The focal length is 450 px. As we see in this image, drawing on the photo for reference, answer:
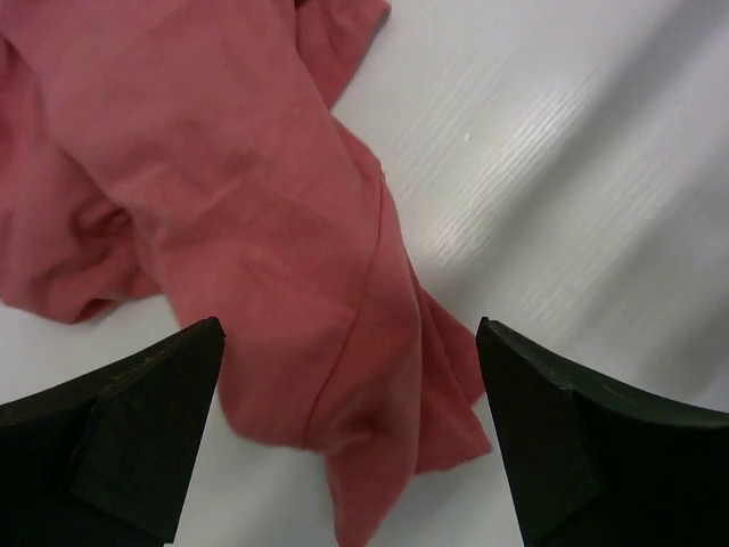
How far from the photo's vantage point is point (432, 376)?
20.2 centimetres

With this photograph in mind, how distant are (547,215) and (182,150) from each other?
167 mm

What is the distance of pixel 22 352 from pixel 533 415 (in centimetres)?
28.6

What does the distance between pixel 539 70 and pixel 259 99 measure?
0.137 metres

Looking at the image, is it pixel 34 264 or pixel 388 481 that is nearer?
pixel 388 481

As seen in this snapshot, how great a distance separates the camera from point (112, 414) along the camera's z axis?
0.086 m

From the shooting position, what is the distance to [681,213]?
0.207m

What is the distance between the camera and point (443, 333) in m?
0.212

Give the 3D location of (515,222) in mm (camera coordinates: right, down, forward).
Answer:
(72, -25, 218)

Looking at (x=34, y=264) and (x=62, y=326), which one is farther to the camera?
(x=62, y=326)

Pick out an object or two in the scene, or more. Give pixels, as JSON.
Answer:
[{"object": "red t-shirt", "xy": [262, 228]}]

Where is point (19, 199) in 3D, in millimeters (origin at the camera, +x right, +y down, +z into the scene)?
(-172, -37, 218)

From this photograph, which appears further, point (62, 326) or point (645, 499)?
point (62, 326)

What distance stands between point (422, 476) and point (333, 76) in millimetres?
207

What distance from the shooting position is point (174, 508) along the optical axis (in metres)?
0.113

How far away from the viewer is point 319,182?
0.578 feet

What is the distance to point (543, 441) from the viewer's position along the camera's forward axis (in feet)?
0.310

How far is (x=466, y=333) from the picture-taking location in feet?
0.698
